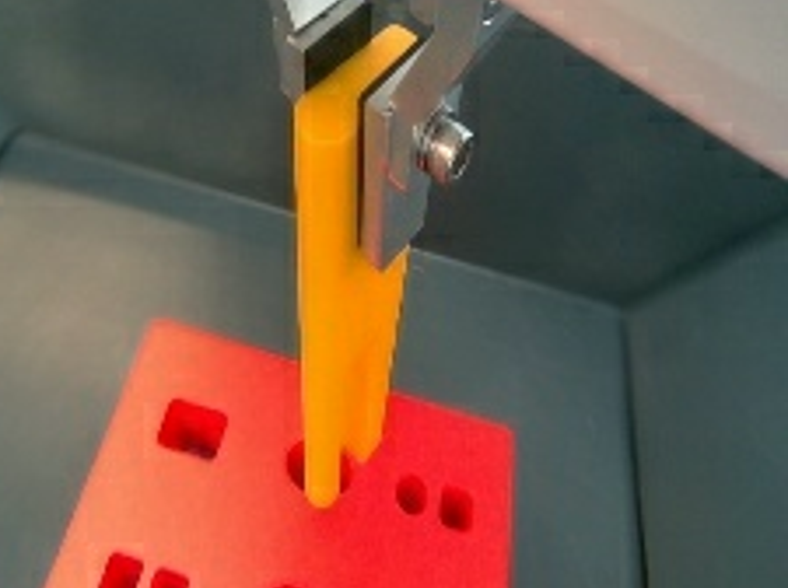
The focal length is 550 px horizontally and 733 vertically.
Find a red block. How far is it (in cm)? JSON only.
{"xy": [194, 530], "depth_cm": 28.8}
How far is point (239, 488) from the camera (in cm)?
30.0
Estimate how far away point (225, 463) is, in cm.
30.6
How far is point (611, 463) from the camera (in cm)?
37.9
